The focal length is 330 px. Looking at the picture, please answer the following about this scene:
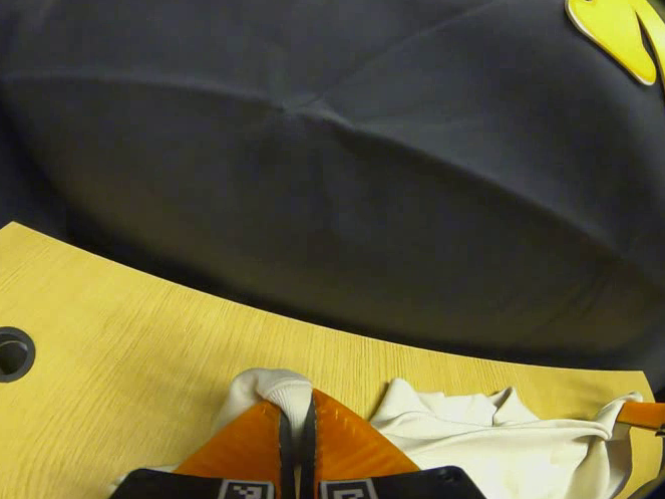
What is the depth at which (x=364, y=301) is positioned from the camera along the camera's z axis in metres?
0.276

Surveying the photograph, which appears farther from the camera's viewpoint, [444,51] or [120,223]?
[120,223]

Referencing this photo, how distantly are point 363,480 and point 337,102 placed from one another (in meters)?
0.204

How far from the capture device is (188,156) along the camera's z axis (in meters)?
0.199

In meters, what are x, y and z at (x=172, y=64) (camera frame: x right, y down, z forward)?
(-0.100, -0.139, 0.157)

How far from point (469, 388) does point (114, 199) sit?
408 millimetres

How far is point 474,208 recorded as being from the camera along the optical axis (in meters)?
0.214

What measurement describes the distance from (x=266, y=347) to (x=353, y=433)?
18.7 centimetres

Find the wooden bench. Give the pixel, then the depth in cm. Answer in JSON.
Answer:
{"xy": [116, 375], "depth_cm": 19.7}

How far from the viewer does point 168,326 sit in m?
0.255

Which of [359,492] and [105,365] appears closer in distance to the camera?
[359,492]

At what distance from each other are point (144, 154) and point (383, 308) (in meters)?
0.246

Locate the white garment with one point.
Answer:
(518, 463)

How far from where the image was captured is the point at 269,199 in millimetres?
219

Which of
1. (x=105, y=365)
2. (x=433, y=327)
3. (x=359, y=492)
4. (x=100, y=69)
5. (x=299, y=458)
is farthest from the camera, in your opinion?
(x=433, y=327)

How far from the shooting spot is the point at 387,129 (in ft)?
0.606

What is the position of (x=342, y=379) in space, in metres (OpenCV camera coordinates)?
(0.011, 0.134, 0.271)

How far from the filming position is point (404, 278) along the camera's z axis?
0.845 feet

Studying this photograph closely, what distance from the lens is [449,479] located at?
61 millimetres
